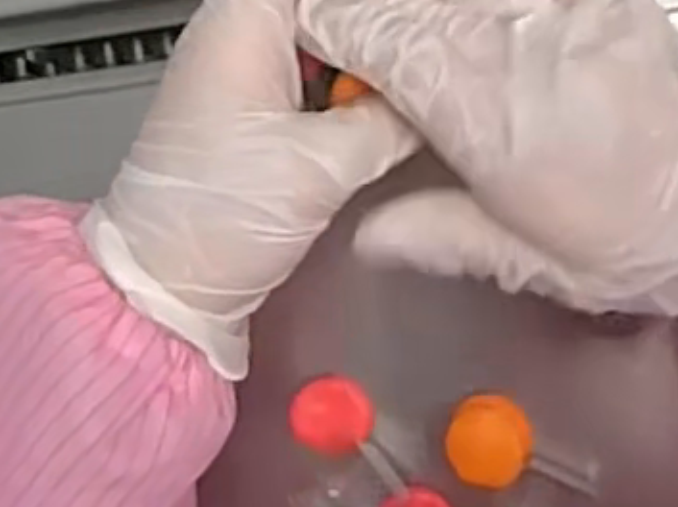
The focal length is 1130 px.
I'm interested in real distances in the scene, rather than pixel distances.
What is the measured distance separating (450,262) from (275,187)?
48mm

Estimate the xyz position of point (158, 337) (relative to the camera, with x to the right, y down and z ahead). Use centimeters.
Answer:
(-4.5, 2.1, 28.3)

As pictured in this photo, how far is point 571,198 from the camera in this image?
0.267 meters

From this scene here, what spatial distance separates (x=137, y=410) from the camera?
11.01 inches

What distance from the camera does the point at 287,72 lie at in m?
0.284

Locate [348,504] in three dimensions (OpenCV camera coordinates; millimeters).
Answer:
(4, 94, 431)

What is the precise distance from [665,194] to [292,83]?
96 millimetres

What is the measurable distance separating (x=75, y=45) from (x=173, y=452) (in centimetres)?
22.9

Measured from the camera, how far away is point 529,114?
0.262 metres

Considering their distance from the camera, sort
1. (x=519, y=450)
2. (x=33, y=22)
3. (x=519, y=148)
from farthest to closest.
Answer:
(x=33, y=22), (x=519, y=450), (x=519, y=148)

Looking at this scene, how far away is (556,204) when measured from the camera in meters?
0.267

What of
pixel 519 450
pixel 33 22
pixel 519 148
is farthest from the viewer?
pixel 33 22

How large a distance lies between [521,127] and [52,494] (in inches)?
5.57

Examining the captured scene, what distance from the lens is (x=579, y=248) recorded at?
0.273m

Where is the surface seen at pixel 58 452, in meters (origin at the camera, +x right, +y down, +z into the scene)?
(-0.066, 0.047, 0.274)

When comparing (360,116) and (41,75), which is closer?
(360,116)

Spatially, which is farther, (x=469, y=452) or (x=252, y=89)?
(x=469, y=452)

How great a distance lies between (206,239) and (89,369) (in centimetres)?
4.1

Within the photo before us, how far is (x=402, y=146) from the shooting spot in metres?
0.286

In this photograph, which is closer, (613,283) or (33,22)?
(613,283)

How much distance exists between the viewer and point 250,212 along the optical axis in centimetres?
27.2

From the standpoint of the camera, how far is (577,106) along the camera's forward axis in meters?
0.265
